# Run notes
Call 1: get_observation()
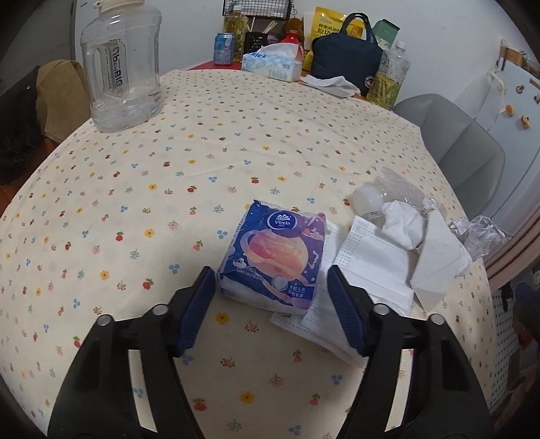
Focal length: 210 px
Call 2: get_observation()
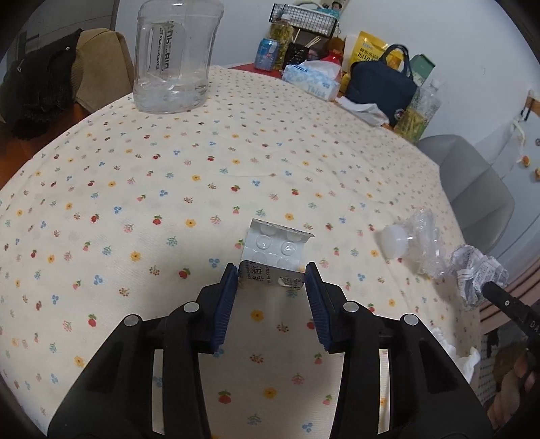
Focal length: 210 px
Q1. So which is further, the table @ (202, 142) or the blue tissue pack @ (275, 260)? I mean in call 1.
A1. The table, by depth.

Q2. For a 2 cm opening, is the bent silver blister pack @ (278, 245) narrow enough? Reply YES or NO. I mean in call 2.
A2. NO

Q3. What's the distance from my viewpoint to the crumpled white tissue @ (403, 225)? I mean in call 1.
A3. It's 12.9 cm away.

